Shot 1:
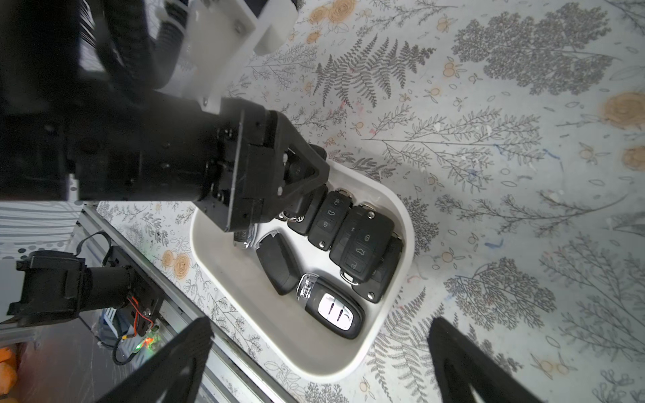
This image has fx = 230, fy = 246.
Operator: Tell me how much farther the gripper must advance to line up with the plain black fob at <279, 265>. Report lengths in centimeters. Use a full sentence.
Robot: Measured along the approach axis, the fingertips are short of the plain black fob at <279, 265> by 14.7 cm.
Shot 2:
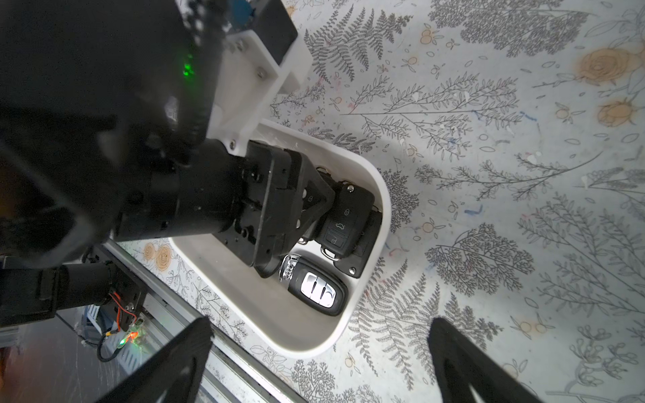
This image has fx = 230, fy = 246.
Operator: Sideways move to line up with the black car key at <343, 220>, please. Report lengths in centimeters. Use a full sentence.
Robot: The lateral shift required before the jaws line up with the black car key at <343, 220> is 2.1 cm to the right.
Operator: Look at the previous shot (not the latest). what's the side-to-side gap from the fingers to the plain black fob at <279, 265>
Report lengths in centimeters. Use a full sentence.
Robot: To be in line with the plain black fob at <279, 265>, the fingertips should slide 4.9 cm to the left.
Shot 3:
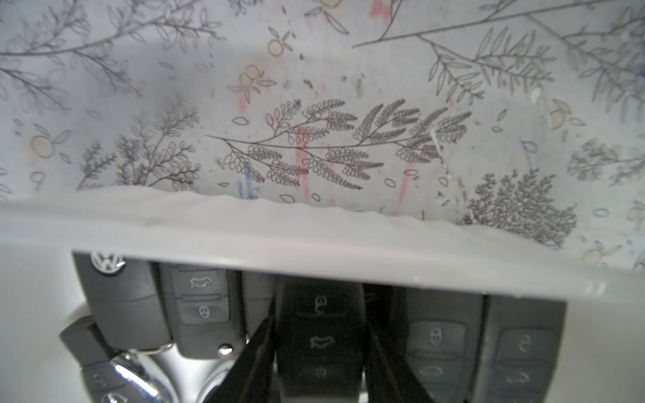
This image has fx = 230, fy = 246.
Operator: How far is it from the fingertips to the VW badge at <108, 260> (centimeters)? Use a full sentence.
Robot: The distance from the fingertips to the VW badge at <108, 260> is 9.0 cm.
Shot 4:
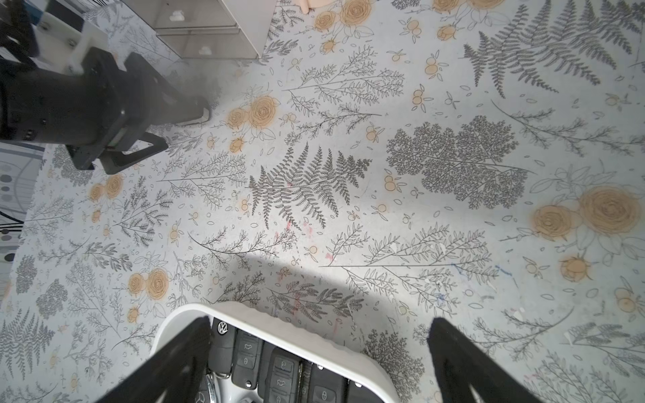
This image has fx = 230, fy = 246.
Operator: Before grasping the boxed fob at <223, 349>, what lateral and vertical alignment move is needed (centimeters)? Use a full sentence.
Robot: The gripper is lined up with the boxed fob at <223, 349> once it moves 10.7 cm to the left and 16.1 cm down.
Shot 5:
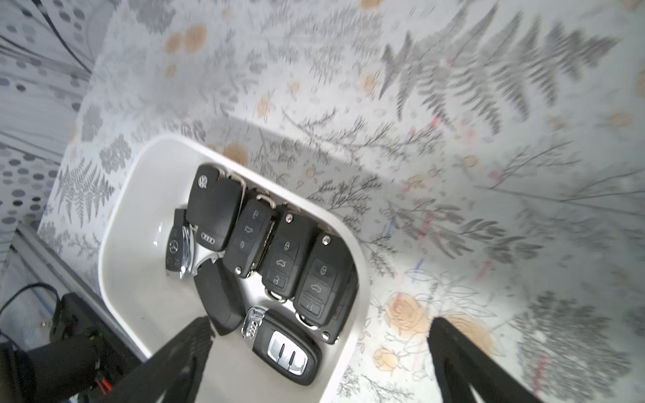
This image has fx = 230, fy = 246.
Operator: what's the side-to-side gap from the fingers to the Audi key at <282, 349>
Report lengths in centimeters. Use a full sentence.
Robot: Laterally, the Audi key at <282, 349> lies away from the gripper tips by 3.3 cm to the left.
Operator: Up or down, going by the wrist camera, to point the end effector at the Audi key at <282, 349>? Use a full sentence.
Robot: To point right at the Audi key at <282, 349>, the image-frame shift for the gripper is down.
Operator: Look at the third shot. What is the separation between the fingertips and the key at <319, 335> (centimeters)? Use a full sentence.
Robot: Distance from the claw tips to the key at <319, 335> is estimated at 1.8 cm.
